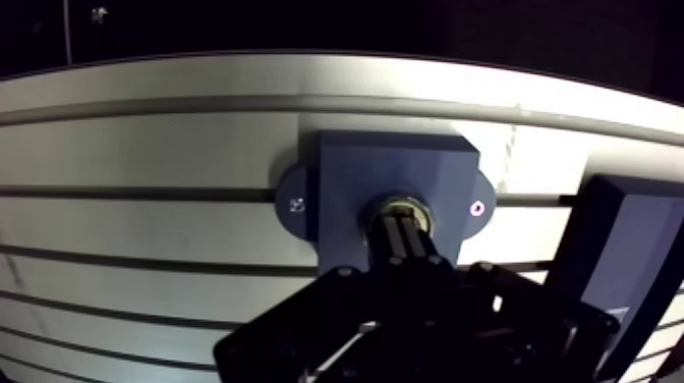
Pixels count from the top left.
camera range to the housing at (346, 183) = 7.0 inches
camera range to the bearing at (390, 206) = 6.9 inches
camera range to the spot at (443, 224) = 7.4 inches
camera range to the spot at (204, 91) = 7.1 inches
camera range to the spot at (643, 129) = 7.7 inches
